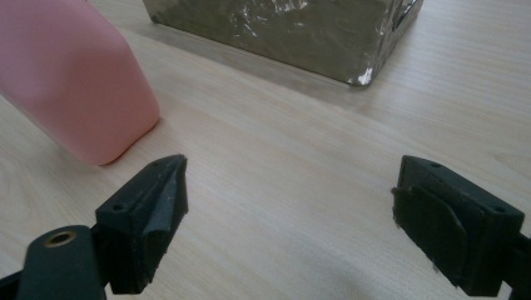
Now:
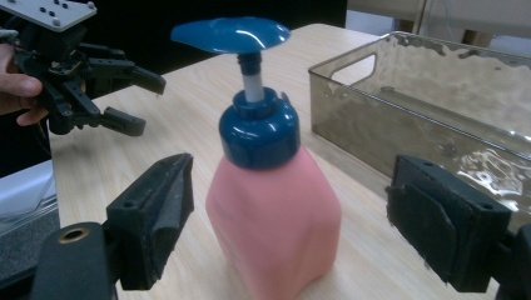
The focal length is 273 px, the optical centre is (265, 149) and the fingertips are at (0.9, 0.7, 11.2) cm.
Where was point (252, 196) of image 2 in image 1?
out of view
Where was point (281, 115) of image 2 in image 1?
out of view
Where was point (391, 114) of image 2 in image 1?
out of view
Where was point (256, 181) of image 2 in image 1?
out of view
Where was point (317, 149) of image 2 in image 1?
[156, 36]
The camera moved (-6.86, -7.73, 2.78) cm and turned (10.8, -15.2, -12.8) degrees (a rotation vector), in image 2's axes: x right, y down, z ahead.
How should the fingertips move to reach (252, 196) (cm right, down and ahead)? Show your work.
In image 1: out of view, so can't triangulate
Depth by eye ≈ 12.7 cm
Right of the camera = (x − centre x) × depth ÷ focal length = (252 − 265) × 12.7 ÷ 273 = -0.6 cm
Down from the camera = (y − centre y) × depth ÷ focal length = (196 − 149) × 12.7 ÷ 273 = 2.2 cm
Offset = (right, down, depth) − fingertips = (-0.6, 2.2, 12.7) − (0.9, 0.7, 11.2) = (-1.5, 1.5, 1.5) cm
If I closed now, would that point be between the fingertips? no
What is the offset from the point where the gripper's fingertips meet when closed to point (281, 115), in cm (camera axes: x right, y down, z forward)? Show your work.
In image 1: out of view, so can't triangulate
Depth by eye ≈ 11.9 cm
Right of the camera = (x − centre x) × depth ÷ focal length = (281 − 265) × 11.9 ÷ 273 = 0.7 cm
Down from the camera = (y − centre y) × depth ÷ focal length = (115 − 149) × 11.9 ÷ 273 = -1.5 cm
Offset = (right, down, depth) − fingertips = (0.7, -1.5, 11.9) − (0.9, 0.7, 11.2) = (-0.2, -2.2, 0.7) cm
If I closed now, would that point be between the fingertips? no
